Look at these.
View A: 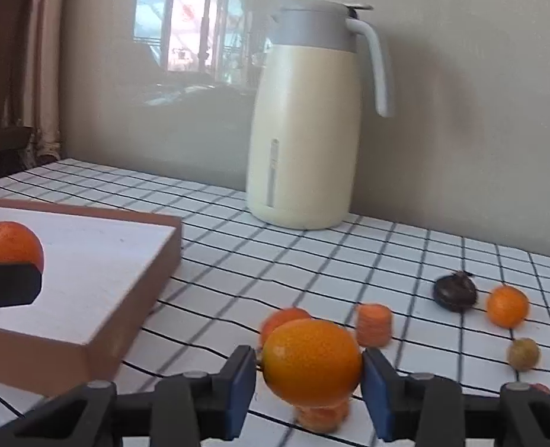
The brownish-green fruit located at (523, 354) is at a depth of 280 millimetres.
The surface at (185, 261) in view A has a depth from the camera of 434 millimetres.
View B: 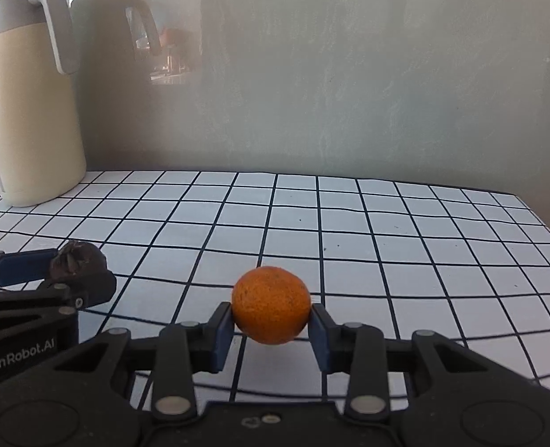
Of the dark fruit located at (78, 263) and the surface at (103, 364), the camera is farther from the dark fruit located at (78, 263).
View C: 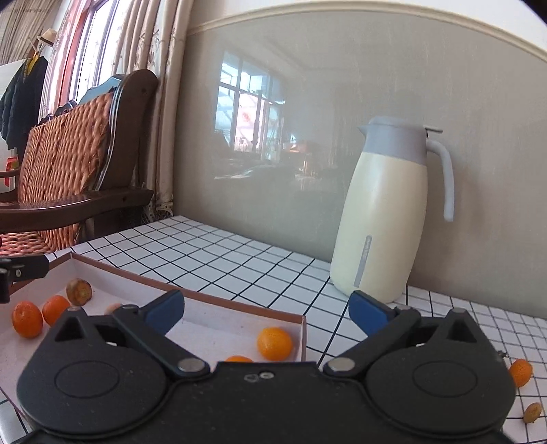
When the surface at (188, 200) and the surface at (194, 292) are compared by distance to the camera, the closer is the surface at (194, 292).
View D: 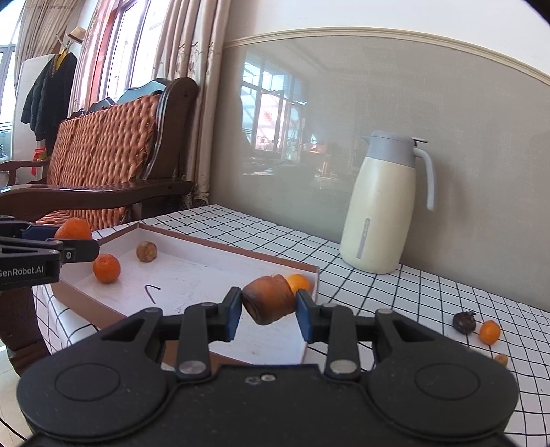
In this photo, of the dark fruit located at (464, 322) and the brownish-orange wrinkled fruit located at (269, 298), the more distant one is the dark fruit.
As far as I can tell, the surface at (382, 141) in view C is 314 millimetres from the camera.
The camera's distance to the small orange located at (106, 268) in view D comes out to 309 millimetres.
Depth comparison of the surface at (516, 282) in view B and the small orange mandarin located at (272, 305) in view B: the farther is the surface at (516, 282) in view B.
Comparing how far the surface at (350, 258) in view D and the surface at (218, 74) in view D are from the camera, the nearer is the surface at (350, 258) in view D.
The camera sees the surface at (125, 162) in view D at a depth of 731 millimetres.
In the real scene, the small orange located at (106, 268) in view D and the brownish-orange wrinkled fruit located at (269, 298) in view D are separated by 289 millimetres, point to point.
